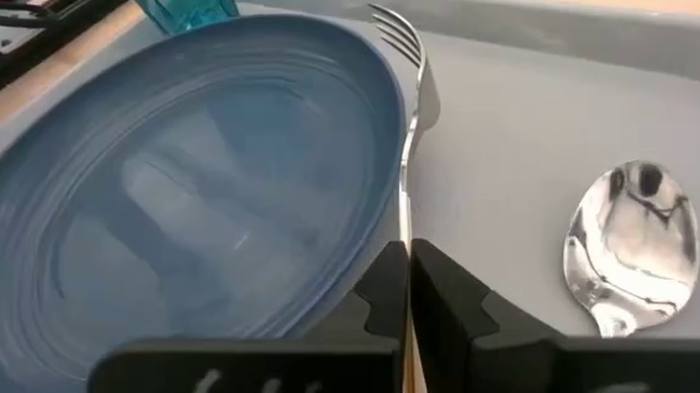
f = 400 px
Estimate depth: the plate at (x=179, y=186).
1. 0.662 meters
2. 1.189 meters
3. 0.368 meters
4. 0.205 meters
4
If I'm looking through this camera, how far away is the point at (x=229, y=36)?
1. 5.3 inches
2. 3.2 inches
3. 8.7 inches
3
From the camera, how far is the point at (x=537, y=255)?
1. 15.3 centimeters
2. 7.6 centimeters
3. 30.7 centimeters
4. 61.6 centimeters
1
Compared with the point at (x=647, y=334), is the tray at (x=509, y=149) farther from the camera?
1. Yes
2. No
1
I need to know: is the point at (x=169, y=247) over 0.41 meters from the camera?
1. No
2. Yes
1
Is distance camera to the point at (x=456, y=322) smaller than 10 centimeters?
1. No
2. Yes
2
